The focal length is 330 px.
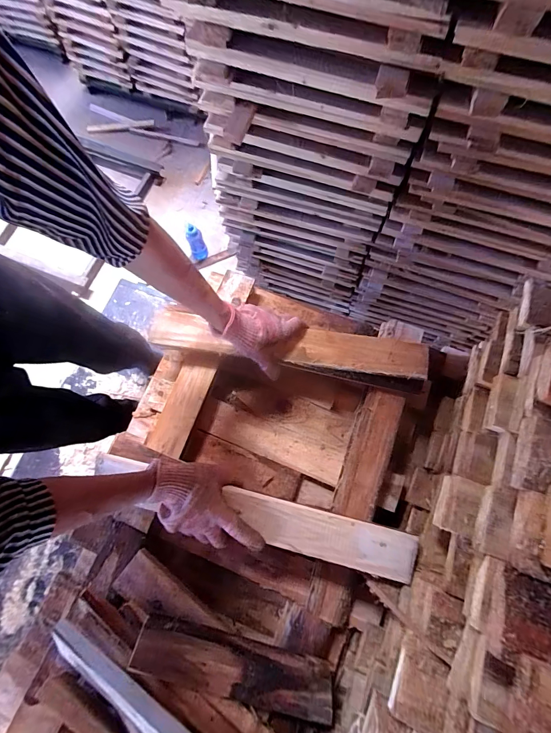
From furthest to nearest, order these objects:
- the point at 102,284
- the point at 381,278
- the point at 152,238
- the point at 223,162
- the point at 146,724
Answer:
the point at 102,284 → the point at 381,278 → the point at 223,162 → the point at 146,724 → the point at 152,238

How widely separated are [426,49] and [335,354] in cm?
49.7

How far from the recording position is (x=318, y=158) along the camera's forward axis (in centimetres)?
79.5

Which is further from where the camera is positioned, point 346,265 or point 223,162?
point 346,265

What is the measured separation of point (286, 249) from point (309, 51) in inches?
24.21

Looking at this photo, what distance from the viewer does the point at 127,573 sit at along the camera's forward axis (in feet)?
1.680

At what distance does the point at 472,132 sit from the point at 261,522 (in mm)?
770

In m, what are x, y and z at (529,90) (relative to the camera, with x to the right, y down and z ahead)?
(0.404, -0.440, 0.525)

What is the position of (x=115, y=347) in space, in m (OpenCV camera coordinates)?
(-0.311, -0.037, 0.638)

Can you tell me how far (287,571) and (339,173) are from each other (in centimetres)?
87.2

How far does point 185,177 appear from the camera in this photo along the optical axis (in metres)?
2.268

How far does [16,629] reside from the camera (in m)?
0.970

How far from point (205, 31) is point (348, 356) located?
0.666 m

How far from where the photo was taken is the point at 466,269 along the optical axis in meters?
0.971

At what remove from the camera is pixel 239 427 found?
61.5 centimetres

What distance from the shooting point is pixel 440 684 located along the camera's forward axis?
1.133ft

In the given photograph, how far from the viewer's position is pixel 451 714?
0.986ft

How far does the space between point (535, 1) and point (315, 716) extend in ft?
3.195

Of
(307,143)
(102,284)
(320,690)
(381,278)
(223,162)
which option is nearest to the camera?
(320,690)

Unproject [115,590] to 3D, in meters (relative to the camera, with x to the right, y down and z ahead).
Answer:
(-0.247, 0.346, 0.511)

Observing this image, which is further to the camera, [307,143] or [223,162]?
[223,162]

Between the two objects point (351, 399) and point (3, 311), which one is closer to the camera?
point (3, 311)

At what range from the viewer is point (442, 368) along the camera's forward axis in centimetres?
66.5
